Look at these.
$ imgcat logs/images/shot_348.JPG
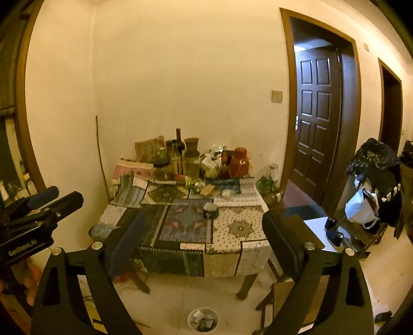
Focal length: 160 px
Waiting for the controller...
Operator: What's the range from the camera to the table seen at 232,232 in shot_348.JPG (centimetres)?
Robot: 53.4
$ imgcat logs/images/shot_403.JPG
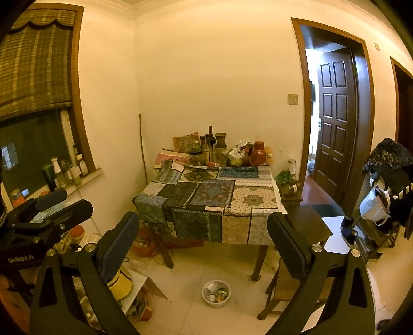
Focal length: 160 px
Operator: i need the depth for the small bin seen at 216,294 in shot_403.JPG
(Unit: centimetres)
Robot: 78.4
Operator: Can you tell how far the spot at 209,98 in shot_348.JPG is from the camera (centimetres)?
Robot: 94.8
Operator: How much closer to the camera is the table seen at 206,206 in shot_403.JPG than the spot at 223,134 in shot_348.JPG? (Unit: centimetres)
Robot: 33.7
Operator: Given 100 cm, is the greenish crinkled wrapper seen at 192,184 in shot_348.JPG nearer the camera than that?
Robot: Yes.
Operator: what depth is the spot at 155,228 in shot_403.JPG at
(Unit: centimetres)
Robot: 81.9
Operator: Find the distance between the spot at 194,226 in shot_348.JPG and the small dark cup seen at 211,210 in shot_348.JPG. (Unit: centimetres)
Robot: 9.1
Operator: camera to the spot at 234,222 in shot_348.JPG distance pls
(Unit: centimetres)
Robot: 57.7
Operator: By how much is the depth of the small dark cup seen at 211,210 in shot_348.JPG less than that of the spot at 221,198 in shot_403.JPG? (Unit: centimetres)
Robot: 15.5
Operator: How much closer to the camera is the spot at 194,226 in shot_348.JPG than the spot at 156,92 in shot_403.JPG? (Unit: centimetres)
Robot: 66.3
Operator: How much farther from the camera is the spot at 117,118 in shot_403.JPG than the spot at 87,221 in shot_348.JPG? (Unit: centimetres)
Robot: 18.8
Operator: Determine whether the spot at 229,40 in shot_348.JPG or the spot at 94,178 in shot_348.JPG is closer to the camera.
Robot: spot at 229,40 in shot_348.JPG
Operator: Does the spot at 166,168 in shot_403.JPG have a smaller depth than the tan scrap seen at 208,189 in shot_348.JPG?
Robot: No.
